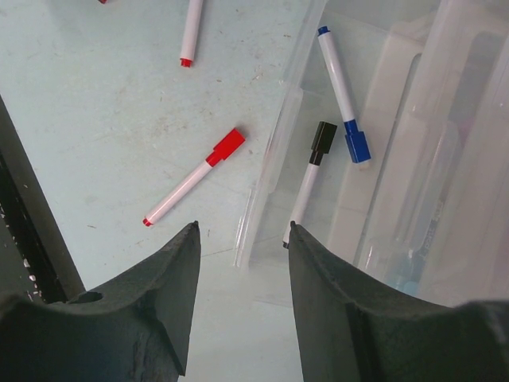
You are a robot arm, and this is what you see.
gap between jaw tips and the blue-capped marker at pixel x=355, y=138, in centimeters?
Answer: 15 centimetres
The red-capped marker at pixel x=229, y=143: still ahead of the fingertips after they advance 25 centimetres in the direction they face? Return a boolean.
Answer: false
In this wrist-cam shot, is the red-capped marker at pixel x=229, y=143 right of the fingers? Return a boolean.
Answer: false
